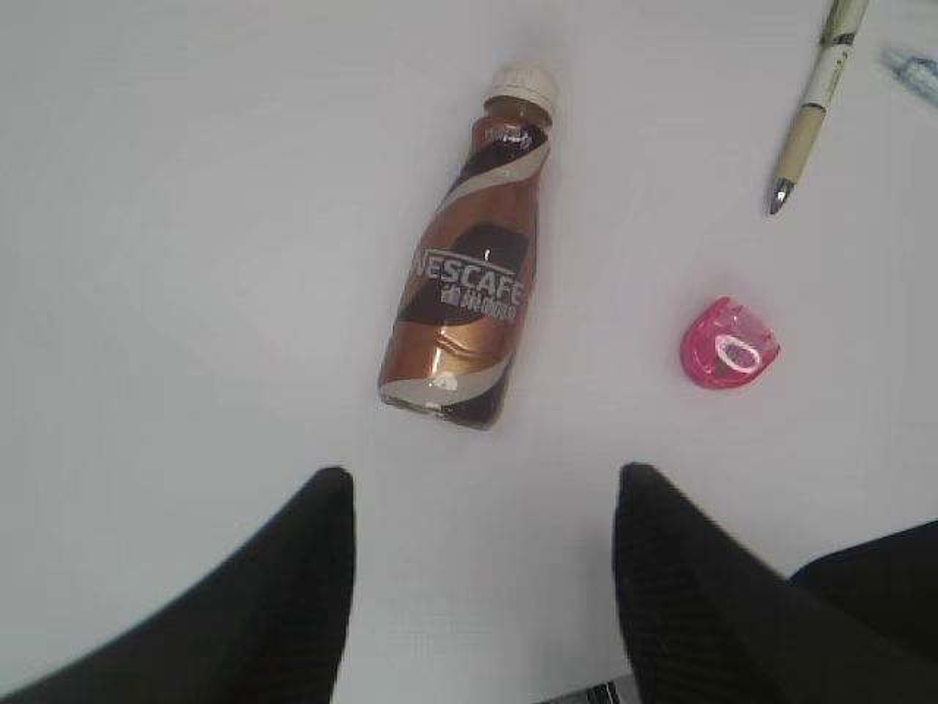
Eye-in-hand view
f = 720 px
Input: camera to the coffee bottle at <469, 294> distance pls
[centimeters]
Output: The depth is 30.1cm.
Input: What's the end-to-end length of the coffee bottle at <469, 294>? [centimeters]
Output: Best guess, 16.0cm.
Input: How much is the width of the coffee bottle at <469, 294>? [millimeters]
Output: I'd estimate 49mm.
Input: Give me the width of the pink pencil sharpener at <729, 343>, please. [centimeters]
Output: Looks like 4.2cm.
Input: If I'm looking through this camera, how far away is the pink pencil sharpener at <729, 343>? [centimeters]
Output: Depth: 33.2cm.
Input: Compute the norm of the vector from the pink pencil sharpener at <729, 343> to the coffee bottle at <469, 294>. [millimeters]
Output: Roughly 125mm.
